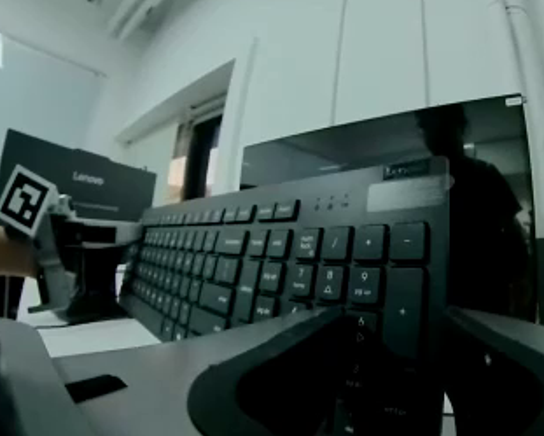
> How far is the surface at (298, 209) from where the picture was taken?
A. 270 mm
B. 144 mm
B.
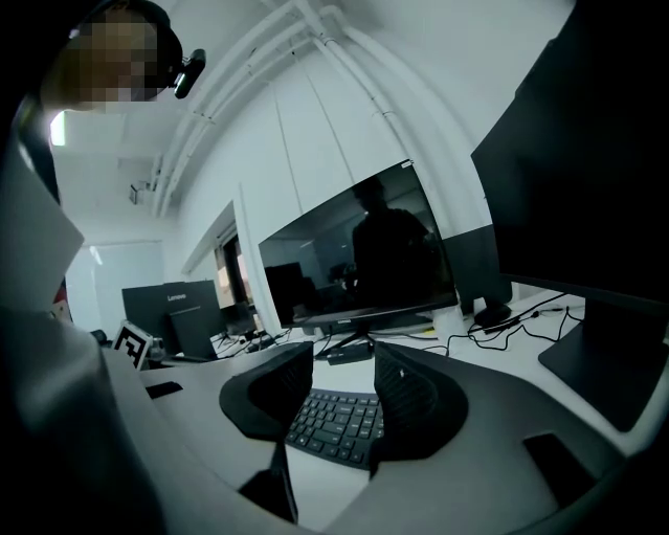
> How far is the surface at (437, 243) from where the picture was taken?
A. 312 mm
B. 468 mm
A.
